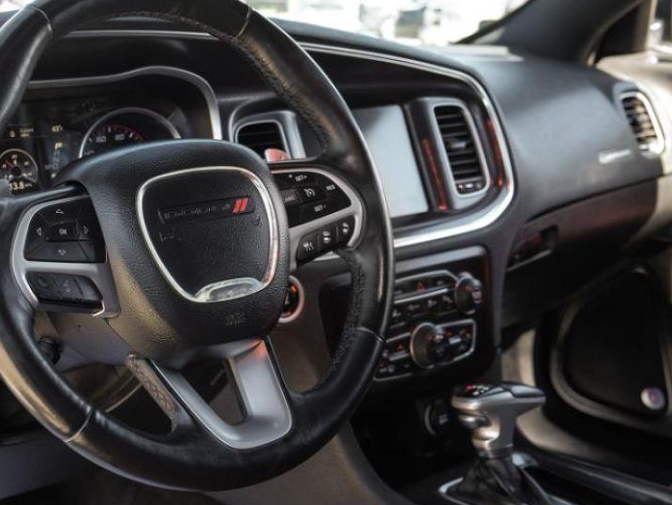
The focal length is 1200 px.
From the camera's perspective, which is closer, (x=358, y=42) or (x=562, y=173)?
(x=358, y=42)

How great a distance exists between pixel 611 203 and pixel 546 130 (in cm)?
24

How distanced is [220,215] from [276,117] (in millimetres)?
621

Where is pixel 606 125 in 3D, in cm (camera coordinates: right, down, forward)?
(59, -28, 271)

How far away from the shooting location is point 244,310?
1.45 metres

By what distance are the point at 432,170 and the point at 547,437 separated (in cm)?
91

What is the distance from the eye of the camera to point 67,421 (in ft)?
4.16

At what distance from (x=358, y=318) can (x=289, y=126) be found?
21.9 inches

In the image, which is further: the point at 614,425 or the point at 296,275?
the point at 614,425

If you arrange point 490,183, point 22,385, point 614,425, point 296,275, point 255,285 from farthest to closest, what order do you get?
1. point 614,425
2. point 490,183
3. point 296,275
4. point 255,285
5. point 22,385

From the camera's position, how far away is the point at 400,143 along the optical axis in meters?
2.30

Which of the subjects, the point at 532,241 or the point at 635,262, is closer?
the point at 532,241

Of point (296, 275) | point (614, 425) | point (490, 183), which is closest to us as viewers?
point (296, 275)

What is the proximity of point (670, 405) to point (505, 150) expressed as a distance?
0.83 metres

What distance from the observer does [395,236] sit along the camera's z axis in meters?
2.15

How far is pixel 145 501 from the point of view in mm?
2294

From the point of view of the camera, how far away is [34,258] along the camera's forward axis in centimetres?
135

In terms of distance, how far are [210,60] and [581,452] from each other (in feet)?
4.81

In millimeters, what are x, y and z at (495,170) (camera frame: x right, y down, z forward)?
(309, -162, 2403)

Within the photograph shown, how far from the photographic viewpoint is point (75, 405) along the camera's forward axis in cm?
127

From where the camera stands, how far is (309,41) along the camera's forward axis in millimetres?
2014

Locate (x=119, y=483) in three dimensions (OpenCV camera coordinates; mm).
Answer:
(-418, 447, 2307)

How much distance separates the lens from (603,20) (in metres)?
2.86
